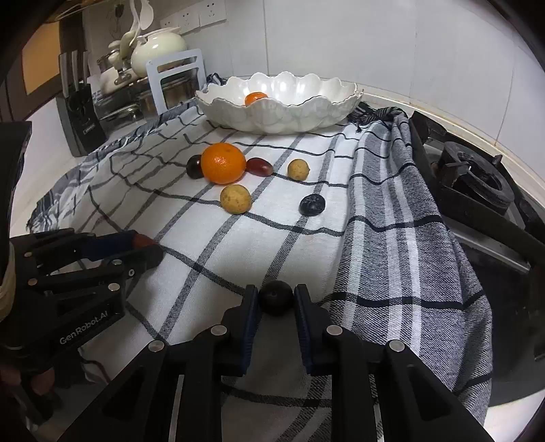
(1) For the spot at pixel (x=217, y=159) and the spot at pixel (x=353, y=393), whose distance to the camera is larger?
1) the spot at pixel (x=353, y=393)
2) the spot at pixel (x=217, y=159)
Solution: 2
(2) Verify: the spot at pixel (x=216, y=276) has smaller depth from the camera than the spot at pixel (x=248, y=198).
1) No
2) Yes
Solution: 2
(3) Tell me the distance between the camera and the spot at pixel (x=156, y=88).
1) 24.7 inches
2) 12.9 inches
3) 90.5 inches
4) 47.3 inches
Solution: 2
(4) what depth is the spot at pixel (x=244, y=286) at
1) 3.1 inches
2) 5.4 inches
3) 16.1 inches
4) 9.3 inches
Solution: 2
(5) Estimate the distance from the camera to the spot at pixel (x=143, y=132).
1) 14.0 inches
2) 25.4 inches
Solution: 1
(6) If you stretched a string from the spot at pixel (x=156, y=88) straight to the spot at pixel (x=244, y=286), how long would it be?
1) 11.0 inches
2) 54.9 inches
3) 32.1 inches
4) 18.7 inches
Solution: 4
